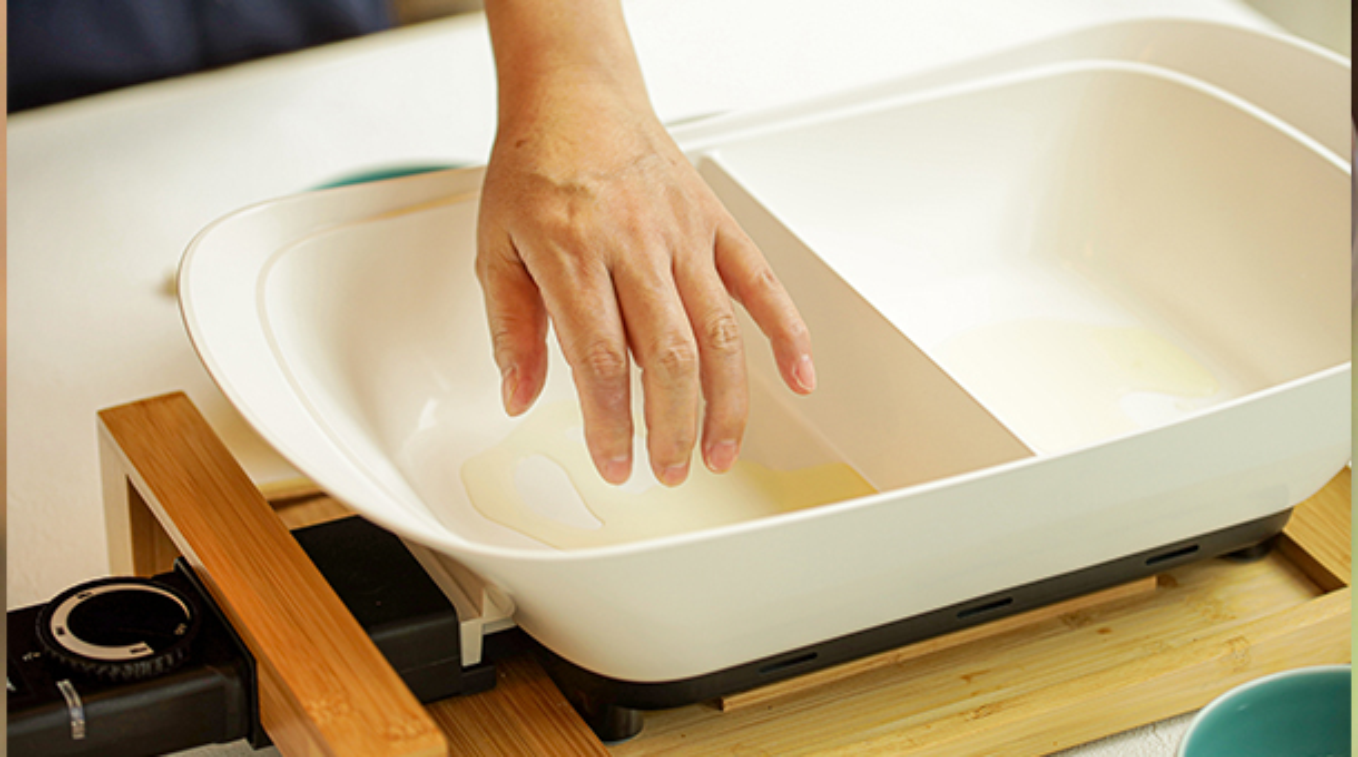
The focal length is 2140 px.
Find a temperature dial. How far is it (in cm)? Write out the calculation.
Pixel: (119, 628)
Edge pixels: (38, 628), (199, 624)
Size in the image = √((199 - 38)² + (628 - 624)²) = 161 px
Real size ≈ 4.7 cm
Depth = focal length × real size / size in the image = 2140 × 4.7 / 161 = 62.5 cm
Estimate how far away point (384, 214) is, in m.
0.75
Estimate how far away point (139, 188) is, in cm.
89.7
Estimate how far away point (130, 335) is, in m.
0.85
